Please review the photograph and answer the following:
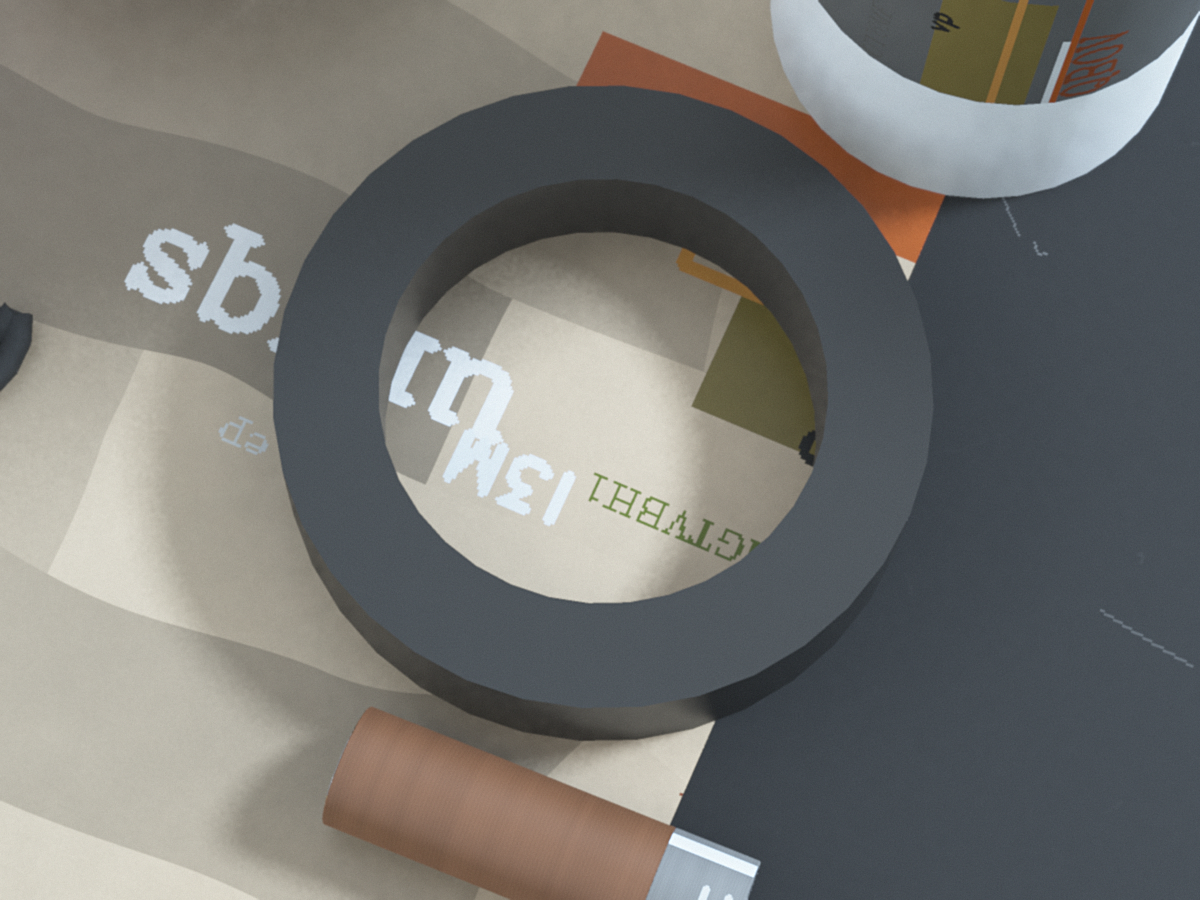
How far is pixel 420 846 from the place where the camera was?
49.7cm

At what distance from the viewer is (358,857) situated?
1.680ft

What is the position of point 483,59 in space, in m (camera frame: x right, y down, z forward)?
(-0.021, -0.072, 0.559)

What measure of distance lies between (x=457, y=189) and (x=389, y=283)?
0.068 feet

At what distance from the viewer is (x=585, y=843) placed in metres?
0.492

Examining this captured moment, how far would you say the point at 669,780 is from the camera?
51.7cm

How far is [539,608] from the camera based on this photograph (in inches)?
19.74

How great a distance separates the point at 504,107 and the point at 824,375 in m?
0.073

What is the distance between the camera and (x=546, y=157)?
1.729 ft

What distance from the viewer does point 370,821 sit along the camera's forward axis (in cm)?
49.7

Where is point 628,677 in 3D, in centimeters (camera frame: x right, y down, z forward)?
(0.5, 3.7, 49.8)

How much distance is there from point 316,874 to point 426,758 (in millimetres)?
32

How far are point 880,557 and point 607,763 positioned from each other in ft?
0.193

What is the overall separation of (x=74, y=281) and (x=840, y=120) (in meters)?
0.140

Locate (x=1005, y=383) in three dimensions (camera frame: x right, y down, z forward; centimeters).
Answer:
(7.2, -1.2, 54.2)

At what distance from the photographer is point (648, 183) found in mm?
526

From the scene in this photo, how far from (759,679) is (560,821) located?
0.041 metres

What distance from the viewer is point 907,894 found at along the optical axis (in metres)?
0.512

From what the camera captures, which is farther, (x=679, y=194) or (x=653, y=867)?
(x=679, y=194)
